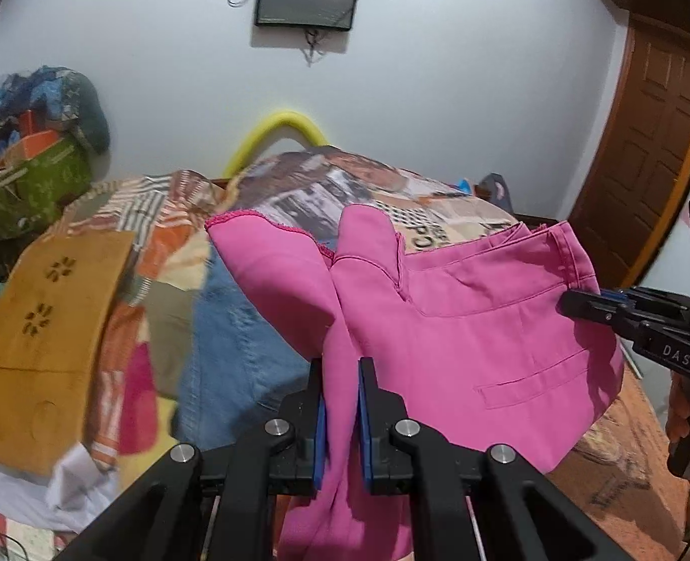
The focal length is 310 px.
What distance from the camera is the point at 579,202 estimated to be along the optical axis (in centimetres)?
175.9

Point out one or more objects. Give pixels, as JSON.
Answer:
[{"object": "wooden board", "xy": [50, 328]}, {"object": "door", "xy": [654, 132]}]

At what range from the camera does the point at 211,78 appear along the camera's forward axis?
3.357 ft

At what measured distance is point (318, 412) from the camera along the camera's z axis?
0.282 ft

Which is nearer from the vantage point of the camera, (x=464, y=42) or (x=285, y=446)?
(x=285, y=446)

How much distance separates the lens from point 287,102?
1.191 m

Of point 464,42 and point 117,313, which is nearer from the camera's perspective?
point 117,313

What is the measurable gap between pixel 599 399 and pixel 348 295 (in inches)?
7.47

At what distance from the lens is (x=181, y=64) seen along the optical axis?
3.063ft

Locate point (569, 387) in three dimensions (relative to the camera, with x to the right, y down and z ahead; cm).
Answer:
(14.4, 6.7, 15.1)

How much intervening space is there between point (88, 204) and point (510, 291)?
0.982 m

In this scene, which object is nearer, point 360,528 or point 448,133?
point 360,528

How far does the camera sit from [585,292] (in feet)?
0.550

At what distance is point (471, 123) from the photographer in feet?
4.640

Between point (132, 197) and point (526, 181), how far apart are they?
212.7 cm

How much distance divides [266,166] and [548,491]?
736 mm

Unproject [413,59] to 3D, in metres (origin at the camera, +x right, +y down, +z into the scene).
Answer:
(0.317, -1.029, 1.142)

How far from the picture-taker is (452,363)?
0.149 meters
